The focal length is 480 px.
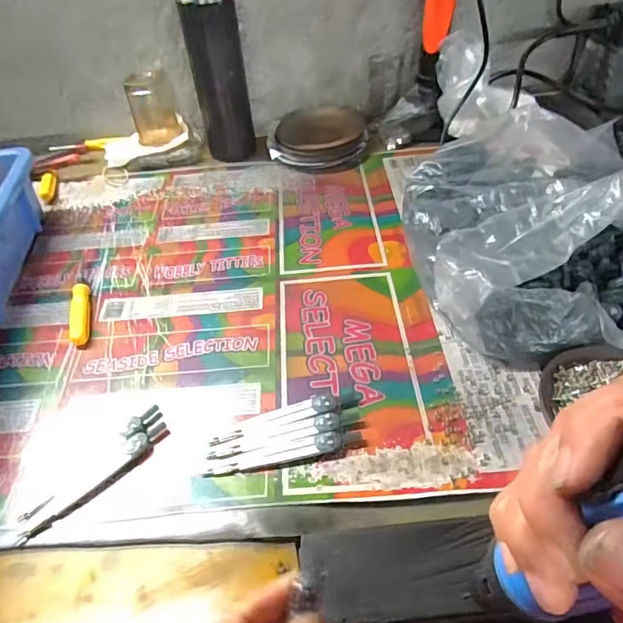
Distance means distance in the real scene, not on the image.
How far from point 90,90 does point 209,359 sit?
1.559 feet

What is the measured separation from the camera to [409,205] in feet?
1.653

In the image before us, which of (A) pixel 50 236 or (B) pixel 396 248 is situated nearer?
(B) pixel 396 248

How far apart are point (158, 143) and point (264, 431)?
18.68 inches

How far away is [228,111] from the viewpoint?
2.003ft

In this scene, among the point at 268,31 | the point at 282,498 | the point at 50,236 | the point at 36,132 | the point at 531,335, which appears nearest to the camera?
the point at 282,498

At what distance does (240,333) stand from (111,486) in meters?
0.159

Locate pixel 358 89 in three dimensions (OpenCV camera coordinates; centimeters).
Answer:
(6.8, -31.9, 68.9)

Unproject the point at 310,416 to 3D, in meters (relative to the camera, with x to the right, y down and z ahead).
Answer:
(-0.001, 0.078, 0.357)

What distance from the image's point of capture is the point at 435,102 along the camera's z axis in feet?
2.045

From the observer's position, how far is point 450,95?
0.612 meters

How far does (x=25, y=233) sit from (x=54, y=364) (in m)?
0.182

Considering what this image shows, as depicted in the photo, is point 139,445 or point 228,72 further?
point 228,72

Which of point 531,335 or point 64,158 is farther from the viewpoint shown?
point 64,158

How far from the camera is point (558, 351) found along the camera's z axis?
1.233 ft

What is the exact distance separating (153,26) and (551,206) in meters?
0.519

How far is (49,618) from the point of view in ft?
0.917

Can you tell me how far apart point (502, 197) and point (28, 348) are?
1.521 feet

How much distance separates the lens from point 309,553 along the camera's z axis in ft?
0.947

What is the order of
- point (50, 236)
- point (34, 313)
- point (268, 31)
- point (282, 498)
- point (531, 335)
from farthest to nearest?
point (268, 31)
point (50, 236)
point (34, 313)
point (531, 335)
point (282, 498)

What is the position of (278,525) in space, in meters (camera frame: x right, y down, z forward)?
(-0.021, 0.136, 0.305)

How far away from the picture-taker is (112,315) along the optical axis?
0.455m

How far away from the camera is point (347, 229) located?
0.527 metres
